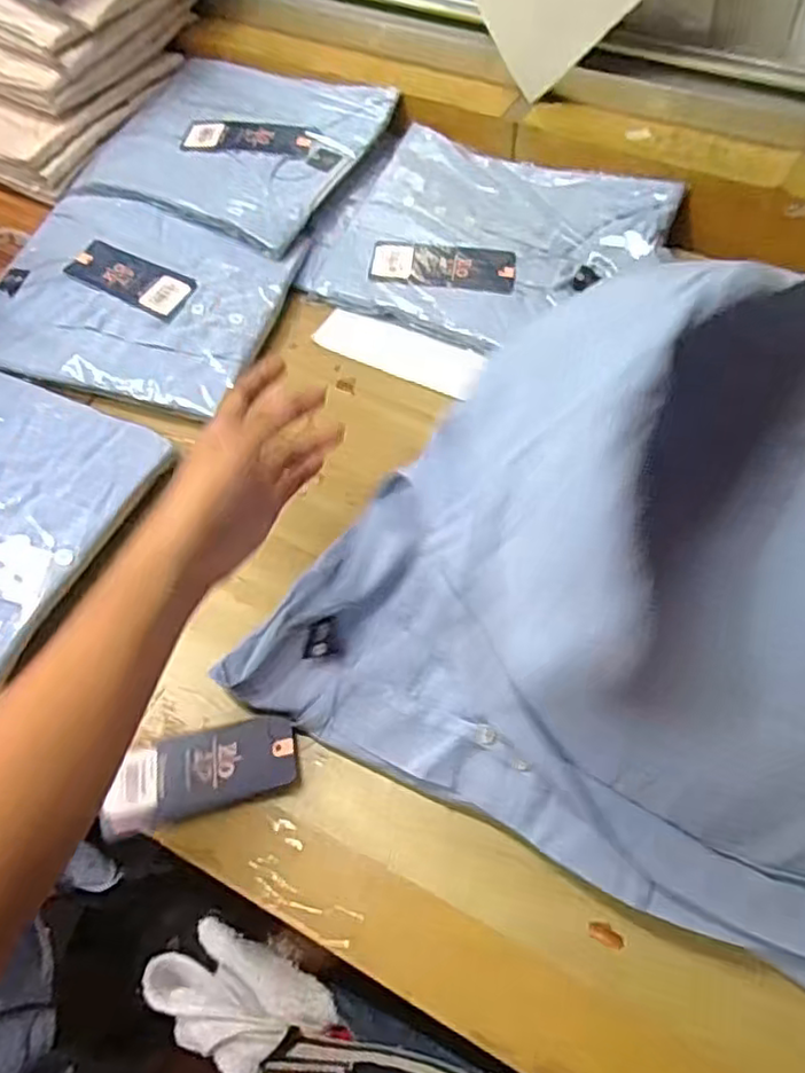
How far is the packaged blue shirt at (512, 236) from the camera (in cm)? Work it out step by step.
Edges: (353, 187), (664, 256)
True size ≈ 27.3 cm
Size in the image = √((664 − 353)² + (256 − 187)²) = 319 px
Focal length ≈ 730 px
Distance = focal length × true size / size in the image = 730 × 27.3 / 319 = 62.5 cm
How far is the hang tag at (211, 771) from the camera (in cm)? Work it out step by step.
Edges: (100, 809), (297, 748)
True size ≈ 12.4 cm
Size in the image = √((297 − 100)² + (809 − 748)²) = 206 px
Distance = focal length × true size / size in the image = 730 × 12.4 / 206 = 43.9 cm
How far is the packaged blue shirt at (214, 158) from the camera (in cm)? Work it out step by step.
Edges: (72, 191), (398, 94)
True size ≈ 31.5 cm
Size in the image = √((398 − 72)² + (191 − 94)²) = 340 px
Distance = focal length × true size / size in the image = 730 × 31.5 / 340 = 67.6 cm
